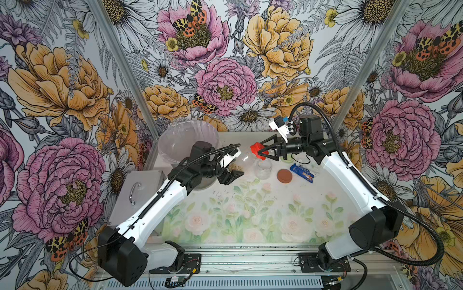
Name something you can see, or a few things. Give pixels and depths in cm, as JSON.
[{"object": "silver aluminium case", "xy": [136, 185], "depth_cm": 77.7}]
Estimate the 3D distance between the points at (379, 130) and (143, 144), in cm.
126.9
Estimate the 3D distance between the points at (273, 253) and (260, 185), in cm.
32.7
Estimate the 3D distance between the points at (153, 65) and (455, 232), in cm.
133.7
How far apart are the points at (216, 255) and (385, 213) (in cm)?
64.1
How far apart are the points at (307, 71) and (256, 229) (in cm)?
82.9
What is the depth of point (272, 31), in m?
0.815
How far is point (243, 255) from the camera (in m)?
0.788
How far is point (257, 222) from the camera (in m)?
0.868
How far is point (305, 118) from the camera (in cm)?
60.3
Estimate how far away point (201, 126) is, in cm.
89.6
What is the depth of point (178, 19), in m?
0.779
